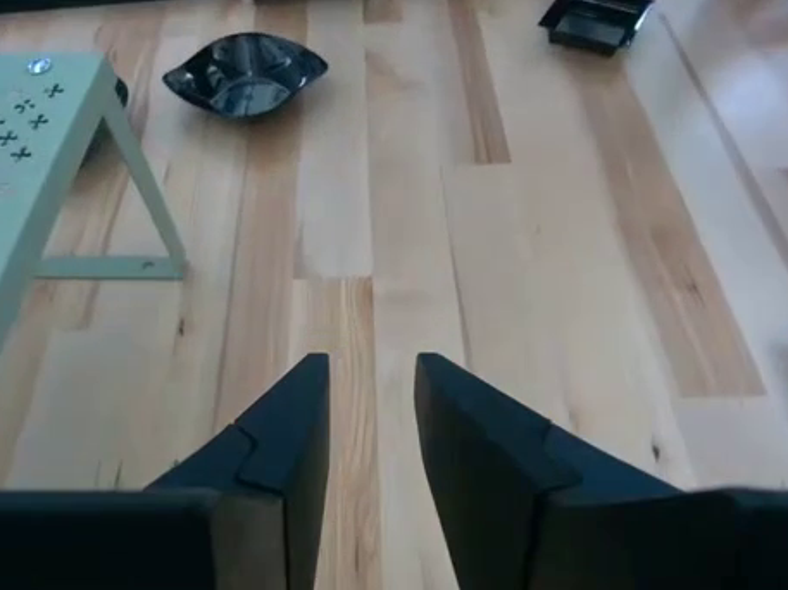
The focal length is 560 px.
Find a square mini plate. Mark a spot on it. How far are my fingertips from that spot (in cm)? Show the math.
Where the fingertips would meet: at (376, 382), depth: about 11.0 cm
Square mini plate: at (594, 18), depth: about 39.7 cm
Forward = object depth - fingertip depth = 39.7 - 11.0 = 28.7 cm
Right of the fingertips: about 18.3 cm
Down from the fingertips: about -21.0 cm
Straight-line distance = sqrt(forward^2 + right^2 + down^2) = sqrt(28.7^2 + 18.3^2 + (-21.0)^2) = 40.0 cm
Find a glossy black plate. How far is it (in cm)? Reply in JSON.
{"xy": [238, 80], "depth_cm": 37.8}
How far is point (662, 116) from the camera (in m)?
0.352
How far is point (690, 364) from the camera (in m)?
0.263
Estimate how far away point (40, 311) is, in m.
0.312
